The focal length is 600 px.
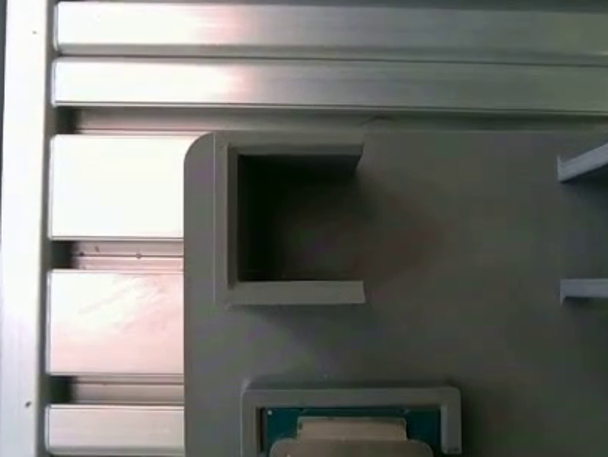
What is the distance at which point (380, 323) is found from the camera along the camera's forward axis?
0.167m

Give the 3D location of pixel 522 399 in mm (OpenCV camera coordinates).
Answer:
(62, 49, 166)

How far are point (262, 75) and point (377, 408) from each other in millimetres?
102

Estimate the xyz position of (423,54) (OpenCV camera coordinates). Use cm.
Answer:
(3.6, -5.2, 18.1)

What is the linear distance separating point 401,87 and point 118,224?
9.3cm

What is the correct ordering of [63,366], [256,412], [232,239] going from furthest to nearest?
[63,366]
[256,412]
[232,239]

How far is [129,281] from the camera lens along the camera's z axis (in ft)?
0.574

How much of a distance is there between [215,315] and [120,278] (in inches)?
1.25

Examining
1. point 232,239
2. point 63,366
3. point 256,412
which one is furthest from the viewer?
point 63,366

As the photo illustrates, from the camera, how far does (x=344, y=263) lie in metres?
0.169

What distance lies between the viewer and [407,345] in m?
0.167

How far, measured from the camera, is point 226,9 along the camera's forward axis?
18.2 centimetres

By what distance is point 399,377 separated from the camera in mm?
166

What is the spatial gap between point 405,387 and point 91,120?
122 mm

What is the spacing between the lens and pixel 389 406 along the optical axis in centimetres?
15.7

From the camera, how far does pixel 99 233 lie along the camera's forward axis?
0.176 meters

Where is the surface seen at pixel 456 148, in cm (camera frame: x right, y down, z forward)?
(4.4, -2.3, 17.2)

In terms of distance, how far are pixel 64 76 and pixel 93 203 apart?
0.129 ft

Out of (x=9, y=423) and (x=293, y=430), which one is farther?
(x=9, y=423)

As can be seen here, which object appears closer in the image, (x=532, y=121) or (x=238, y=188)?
(x=238, y=188)

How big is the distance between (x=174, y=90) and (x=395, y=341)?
98 mm

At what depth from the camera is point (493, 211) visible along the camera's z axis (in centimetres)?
17.0

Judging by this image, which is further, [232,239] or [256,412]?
[256,412]
